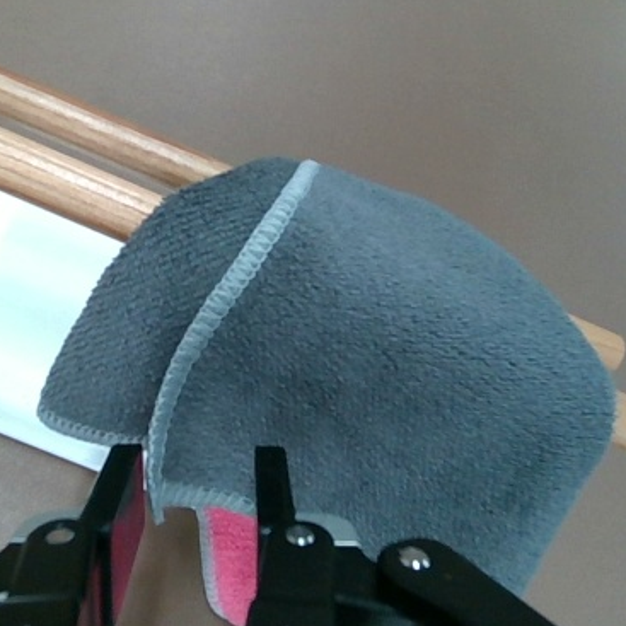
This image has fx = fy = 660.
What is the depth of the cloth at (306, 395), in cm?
16.3
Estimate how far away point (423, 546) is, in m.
0.110
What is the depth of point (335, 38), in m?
0.416
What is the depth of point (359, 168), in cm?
36.5
